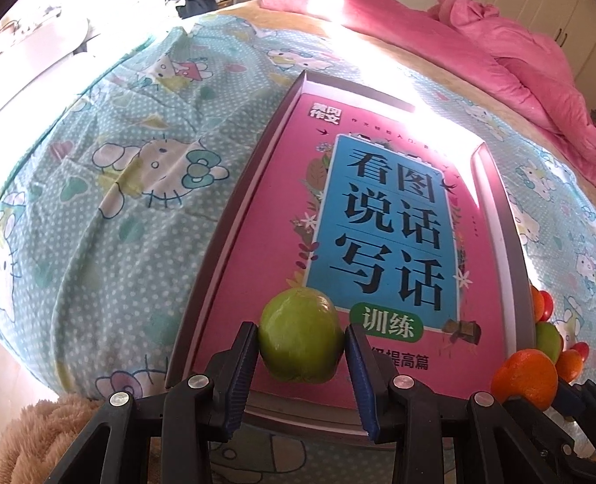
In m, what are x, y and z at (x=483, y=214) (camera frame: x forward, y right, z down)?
(0.225, 0.183, -0.030)

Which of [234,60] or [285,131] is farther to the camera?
[234,60]

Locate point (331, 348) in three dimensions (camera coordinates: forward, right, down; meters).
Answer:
(0.107, 0.014, 0.045)

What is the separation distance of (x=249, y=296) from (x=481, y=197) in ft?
0.812

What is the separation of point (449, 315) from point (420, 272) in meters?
0.038

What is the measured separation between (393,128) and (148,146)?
24.2 cm

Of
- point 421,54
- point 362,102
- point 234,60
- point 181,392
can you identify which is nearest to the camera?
point 181,392

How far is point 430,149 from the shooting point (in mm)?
258

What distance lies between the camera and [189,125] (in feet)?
0.760

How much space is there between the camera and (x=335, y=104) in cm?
26.5

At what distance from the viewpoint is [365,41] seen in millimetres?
468

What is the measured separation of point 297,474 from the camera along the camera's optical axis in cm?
11.4

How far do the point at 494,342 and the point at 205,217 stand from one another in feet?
0.762

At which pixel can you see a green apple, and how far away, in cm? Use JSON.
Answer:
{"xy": [300, 336], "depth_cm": 10.6}

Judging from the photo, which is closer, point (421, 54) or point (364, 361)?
point (364, 361)

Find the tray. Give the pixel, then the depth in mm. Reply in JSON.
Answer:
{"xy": [204, 293], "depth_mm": 134}

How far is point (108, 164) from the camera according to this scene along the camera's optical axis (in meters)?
0.181

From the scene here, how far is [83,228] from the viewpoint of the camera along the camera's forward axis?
14.8 centimetres

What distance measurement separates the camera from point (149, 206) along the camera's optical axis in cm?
16.8
